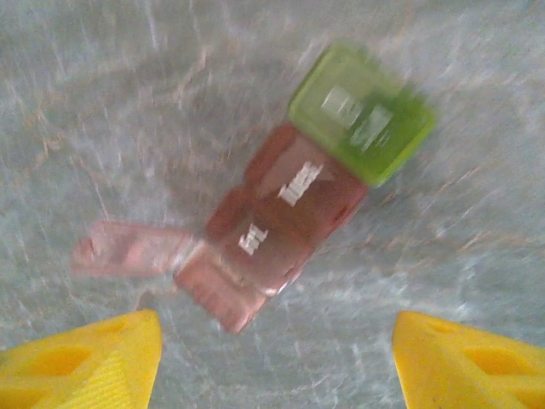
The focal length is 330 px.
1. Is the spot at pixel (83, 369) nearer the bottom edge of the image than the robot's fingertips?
yes
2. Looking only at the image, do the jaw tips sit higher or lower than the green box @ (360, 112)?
lower
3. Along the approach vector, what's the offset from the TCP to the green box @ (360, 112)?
3.5 centimeters
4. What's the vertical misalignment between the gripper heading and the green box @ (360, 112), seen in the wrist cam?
5.2 centimeters up
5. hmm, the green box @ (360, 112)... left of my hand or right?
right
